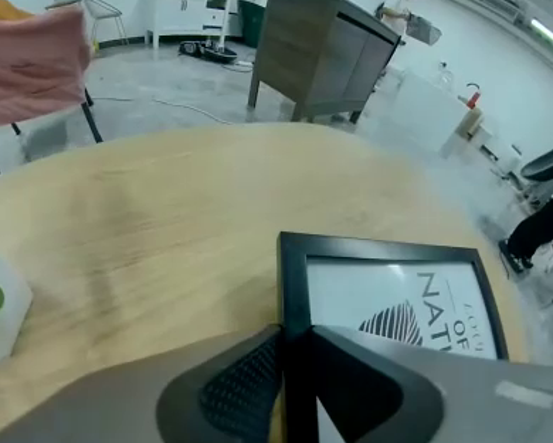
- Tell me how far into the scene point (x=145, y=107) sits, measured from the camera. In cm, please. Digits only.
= 112
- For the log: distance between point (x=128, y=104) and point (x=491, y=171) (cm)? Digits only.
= 471
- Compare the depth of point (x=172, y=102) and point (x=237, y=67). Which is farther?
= point (x=237, y=67)
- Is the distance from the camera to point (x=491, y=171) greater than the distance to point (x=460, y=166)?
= Yes.
